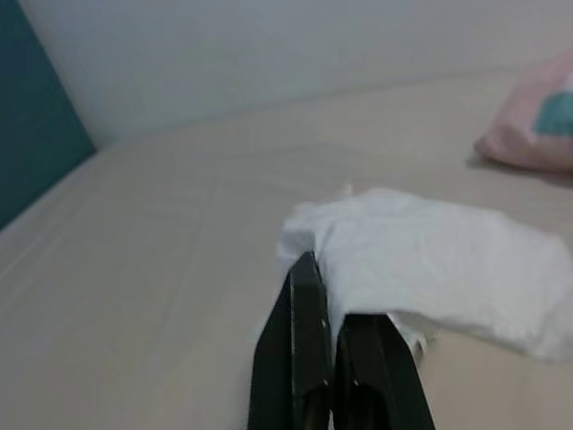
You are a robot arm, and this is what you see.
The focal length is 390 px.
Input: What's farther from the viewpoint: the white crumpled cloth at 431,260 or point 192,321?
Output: Point 192,321
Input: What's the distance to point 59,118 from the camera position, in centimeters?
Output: About 80.9 cm
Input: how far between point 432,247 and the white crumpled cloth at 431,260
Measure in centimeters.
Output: About 0.6 cm
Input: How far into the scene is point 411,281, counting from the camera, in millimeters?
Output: About 79 mm
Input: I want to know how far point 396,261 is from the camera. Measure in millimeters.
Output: About 85 mm
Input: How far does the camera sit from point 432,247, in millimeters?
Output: About 92 mm
